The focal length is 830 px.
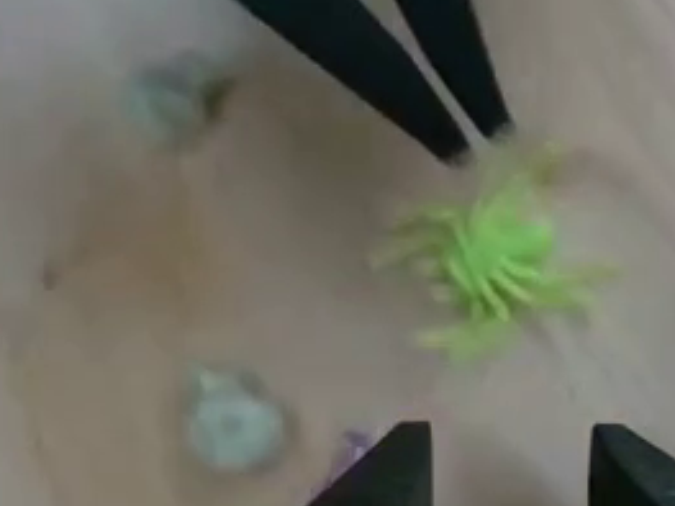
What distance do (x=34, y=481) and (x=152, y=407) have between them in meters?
0.026

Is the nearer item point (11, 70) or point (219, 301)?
point (219, 301)

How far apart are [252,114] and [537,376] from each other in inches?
2.68

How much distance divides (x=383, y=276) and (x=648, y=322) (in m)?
0.041

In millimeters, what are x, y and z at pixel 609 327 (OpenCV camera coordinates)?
(39, 11, 115)

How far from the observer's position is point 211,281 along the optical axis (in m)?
0.144

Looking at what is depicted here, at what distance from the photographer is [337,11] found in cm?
10.6

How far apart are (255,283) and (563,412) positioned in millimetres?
55

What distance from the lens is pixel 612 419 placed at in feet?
0.366

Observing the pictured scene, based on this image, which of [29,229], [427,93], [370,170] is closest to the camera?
[427,93]

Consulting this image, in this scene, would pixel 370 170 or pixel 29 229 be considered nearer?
pixel 370 170

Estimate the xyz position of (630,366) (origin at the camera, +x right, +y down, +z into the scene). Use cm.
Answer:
(4.1, 1.6, 11.3)

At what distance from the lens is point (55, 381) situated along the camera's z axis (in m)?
0.151

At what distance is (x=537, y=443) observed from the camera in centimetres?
11.5

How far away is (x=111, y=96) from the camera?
16.4cm

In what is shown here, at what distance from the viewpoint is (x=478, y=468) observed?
11.7 centimetres

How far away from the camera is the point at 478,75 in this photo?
10.7 cm

